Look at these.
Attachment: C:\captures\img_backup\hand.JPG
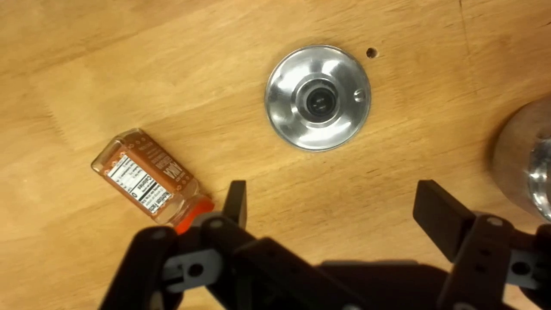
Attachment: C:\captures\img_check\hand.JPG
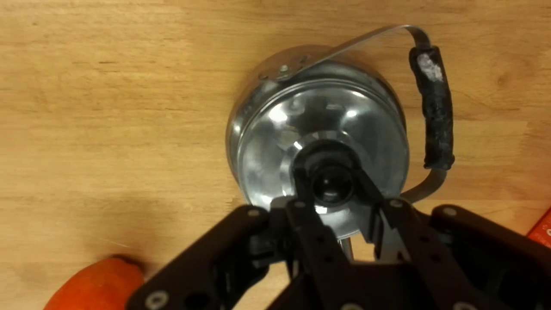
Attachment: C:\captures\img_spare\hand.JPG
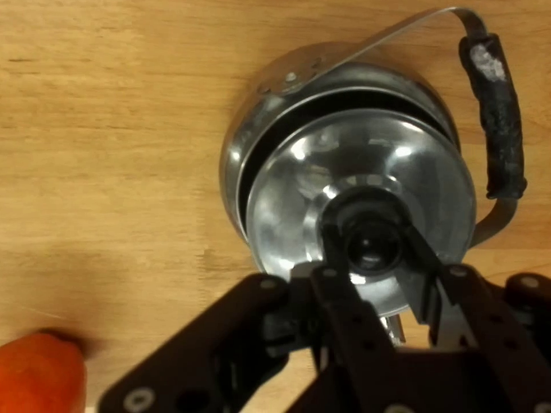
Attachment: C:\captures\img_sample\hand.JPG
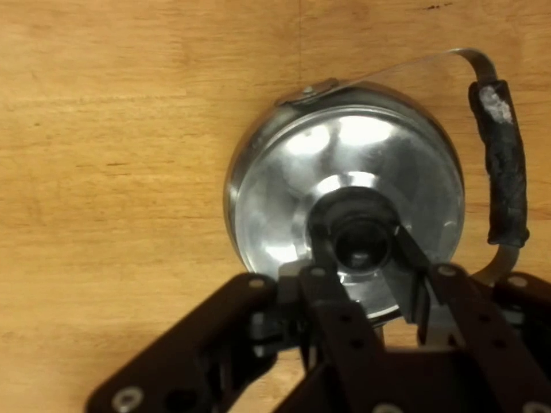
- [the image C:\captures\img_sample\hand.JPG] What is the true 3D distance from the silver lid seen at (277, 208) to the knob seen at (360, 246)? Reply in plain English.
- ~0.04 metres
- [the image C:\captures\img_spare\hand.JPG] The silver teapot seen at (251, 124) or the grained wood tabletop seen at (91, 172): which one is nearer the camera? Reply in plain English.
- The silver teapot, it seems.
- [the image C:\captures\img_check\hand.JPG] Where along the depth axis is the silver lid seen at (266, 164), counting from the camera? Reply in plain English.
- Approximately 0.17 metres.
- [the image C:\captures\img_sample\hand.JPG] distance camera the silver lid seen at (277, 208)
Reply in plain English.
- Roughly 0.18 metres from the viewpoint.
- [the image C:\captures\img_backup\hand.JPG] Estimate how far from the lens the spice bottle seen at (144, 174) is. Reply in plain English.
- It's about 0.28 metres away.
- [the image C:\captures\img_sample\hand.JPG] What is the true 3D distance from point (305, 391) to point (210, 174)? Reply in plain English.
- Roughly 0.19 metres in a straight line.
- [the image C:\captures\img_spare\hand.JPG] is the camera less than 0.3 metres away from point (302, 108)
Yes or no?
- Yes.
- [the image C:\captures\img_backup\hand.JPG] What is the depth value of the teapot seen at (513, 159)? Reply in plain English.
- About 0.26 metres.
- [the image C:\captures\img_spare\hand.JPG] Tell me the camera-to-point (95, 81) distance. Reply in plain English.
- Approximately 0.23 metres.
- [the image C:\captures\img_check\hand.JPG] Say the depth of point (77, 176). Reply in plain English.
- Depth: 0.27 metres.
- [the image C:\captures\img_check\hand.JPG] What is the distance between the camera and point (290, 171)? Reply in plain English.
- Roughly 0.17 metres from the viewpoint.
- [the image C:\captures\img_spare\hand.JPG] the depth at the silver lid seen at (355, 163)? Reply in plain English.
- I'd say 0.16 metres.
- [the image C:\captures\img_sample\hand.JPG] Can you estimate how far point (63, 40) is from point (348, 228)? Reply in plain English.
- It's about 0.19 metres.
